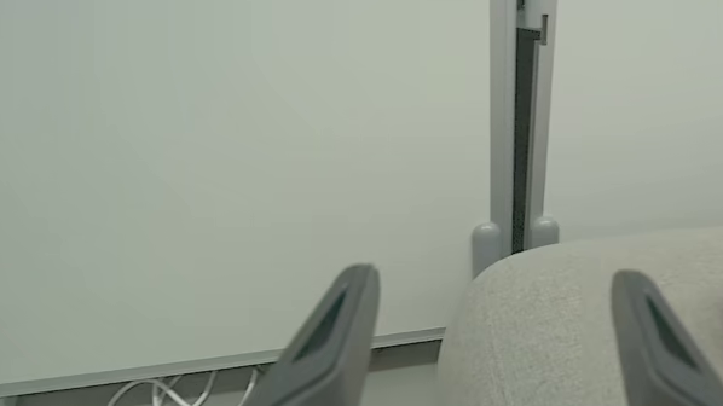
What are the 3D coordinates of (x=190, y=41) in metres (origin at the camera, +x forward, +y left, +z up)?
(0.673, 0.170, 0.164)

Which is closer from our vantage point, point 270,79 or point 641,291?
point 641,291

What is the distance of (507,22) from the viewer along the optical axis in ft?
2.18

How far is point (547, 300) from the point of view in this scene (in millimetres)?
409

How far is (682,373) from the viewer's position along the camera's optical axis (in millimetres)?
70

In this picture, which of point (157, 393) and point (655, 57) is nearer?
point (655, 57)

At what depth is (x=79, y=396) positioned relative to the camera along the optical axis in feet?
3.03

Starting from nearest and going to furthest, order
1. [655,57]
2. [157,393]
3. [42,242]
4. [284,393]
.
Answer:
[284,393], [655,57], [42,242], [157,393]

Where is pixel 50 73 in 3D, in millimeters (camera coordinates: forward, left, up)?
(686, 308, 129)

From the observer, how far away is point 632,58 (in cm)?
67.4

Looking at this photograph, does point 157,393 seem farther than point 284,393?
Yes

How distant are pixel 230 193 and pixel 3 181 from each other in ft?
0.76

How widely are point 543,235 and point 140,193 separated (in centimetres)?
48.8

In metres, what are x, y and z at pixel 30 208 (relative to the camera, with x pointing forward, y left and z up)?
(0.747, 0.360, -0.009)

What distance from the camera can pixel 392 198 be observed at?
0.75m

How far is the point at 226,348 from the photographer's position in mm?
837

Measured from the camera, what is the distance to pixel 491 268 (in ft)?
1.63

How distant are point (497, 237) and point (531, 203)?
0.06 meters

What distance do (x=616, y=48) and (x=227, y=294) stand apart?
56.9 centimetres

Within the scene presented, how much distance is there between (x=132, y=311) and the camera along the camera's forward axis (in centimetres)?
80.7

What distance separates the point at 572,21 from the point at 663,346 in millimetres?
655

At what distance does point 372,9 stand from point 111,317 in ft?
1.63

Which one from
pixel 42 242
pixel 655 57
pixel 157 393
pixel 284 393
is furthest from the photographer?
pixel 157 393
